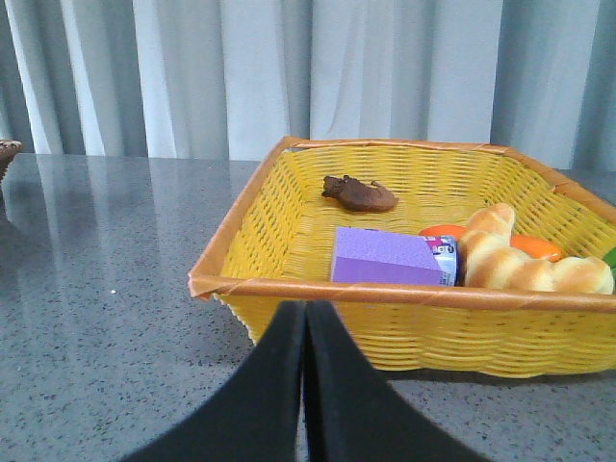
Is the spot at pixel (127, 141) or the spot at pixel (584, 378) the nearer one? -> The spot at pixel (584, 378).
Depth reading at the spot at pixel (210, 409)? -> 72mm.
Check: the spot at pixel (130, 82) nearer than 500mm to camera? (Y/N) -> N.
how far away is the spot at pixel (360, 268) from the camera in this shot -> 279mm.
